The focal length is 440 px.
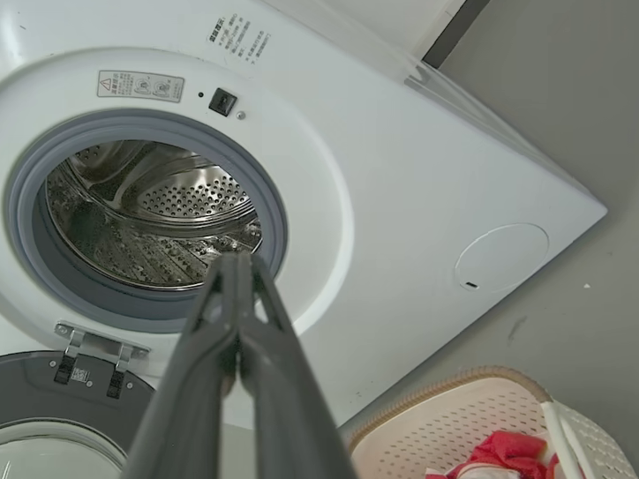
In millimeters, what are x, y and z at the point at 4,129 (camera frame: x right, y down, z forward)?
(-318, -114, 392)

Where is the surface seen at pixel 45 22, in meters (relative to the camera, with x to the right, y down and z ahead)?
(-0.231, -0.186, 0.333)

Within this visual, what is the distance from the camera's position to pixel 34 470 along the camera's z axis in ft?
1.542

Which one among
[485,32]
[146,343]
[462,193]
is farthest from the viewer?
[485,32]

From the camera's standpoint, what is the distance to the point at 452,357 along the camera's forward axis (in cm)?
71.2

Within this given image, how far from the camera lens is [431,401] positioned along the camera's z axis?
0.531 meters

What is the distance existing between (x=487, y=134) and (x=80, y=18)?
400 millimetres

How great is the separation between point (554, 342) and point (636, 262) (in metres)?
0.128

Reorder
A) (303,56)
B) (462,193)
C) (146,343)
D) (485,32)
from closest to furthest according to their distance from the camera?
(303,56) → (462,193) → (146,343) → (485,32)

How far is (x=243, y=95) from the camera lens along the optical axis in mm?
422

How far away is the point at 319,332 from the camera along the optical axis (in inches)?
24.76

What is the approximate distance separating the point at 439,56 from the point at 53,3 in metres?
0.867

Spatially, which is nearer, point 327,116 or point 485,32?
point 327,116

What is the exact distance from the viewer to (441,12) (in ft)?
3.183

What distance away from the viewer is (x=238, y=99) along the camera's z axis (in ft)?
1.391

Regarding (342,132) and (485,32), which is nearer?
(342,132)

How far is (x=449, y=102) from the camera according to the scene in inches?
18.79

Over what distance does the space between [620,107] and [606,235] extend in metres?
0.180

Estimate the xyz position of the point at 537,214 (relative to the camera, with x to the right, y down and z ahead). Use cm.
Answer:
(24.5, -2.9, 55.8)

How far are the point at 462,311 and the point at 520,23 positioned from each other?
0.564 m

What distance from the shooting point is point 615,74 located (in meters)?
0.670

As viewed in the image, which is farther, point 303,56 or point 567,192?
point 567,192

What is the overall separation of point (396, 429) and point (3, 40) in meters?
0.604
